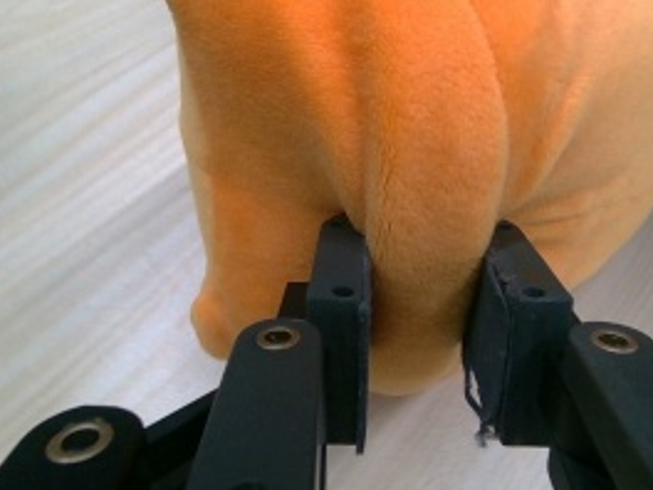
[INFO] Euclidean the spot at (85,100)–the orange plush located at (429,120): 19cm
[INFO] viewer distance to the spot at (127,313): 17cm
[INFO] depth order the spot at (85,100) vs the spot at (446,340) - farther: the spot at (85,100)
